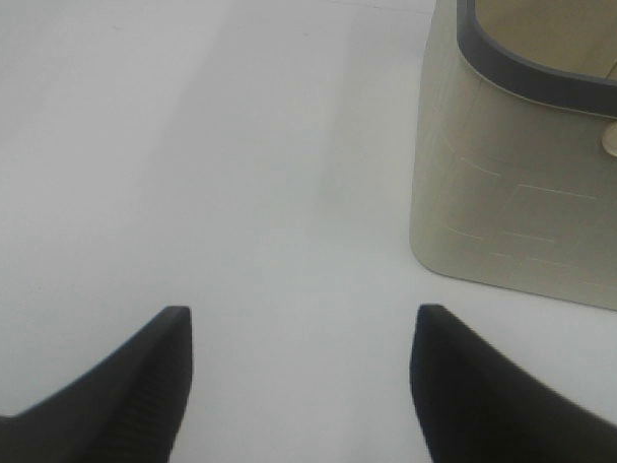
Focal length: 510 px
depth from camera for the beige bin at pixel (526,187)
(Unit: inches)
11.9
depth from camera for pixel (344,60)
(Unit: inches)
22.4
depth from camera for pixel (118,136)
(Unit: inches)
18.7
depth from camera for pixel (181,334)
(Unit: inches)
4.3
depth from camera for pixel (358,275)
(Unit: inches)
15.9
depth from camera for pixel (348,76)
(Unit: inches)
21.8
